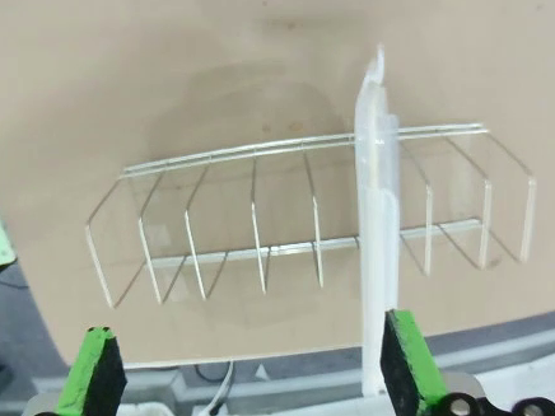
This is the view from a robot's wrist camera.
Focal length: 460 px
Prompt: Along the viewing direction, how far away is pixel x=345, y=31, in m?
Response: That's 0.329 m.

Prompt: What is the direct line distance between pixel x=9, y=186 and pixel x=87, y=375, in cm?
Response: ~33.8 cm

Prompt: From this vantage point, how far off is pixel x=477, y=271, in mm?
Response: It's roughly 405 mm from the lens.

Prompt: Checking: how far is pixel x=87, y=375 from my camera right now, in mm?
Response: Roughly 106 mm.

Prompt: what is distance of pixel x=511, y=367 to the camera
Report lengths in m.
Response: The camera is 1.506 m from pixel x=511, y=367.

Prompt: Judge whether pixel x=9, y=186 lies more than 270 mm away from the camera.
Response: Yes.

